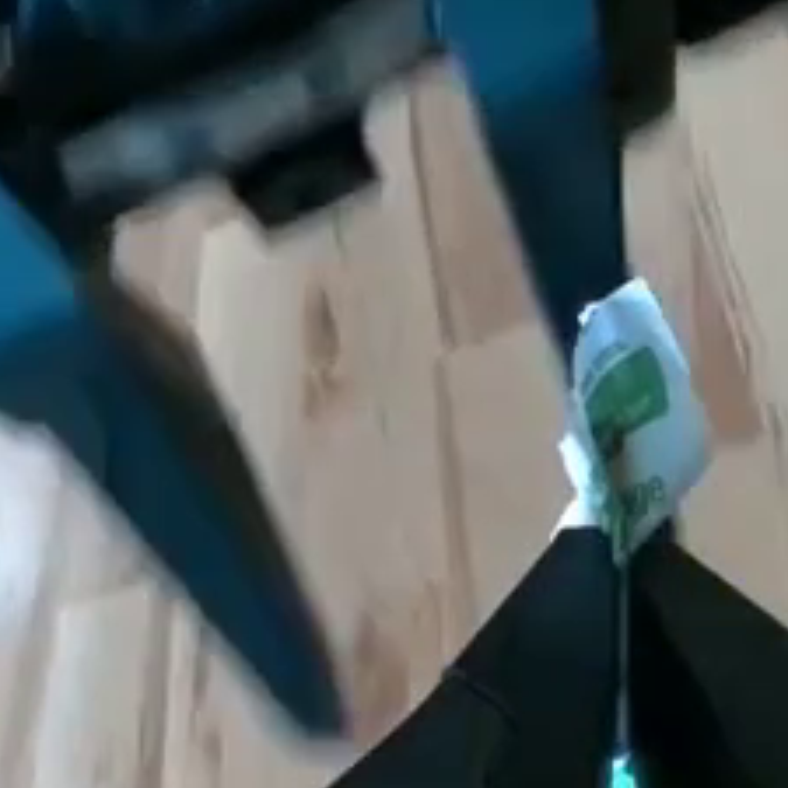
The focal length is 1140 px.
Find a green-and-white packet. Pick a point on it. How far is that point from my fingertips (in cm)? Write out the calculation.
Where the fingertips would meet: at (634, 598), depth ≈ 11.0 cm
Green-and-white packet: at (635, 446), depth ≈ 10.0 cm
Forward = object depth - fingertip depth = 10.0 - 11.0 = -1.0 cm
Right of the fingertips ≈ -0.1 cm
Down from the fingertips ≈ -1.5 cm
Distance = √(forward² + right² + down²) = √((-1.0)² + (-0.1)² + (-1.5)²) = 1.8 cm
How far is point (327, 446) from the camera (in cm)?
33.8
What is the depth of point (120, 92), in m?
0.15
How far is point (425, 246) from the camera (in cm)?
36.9
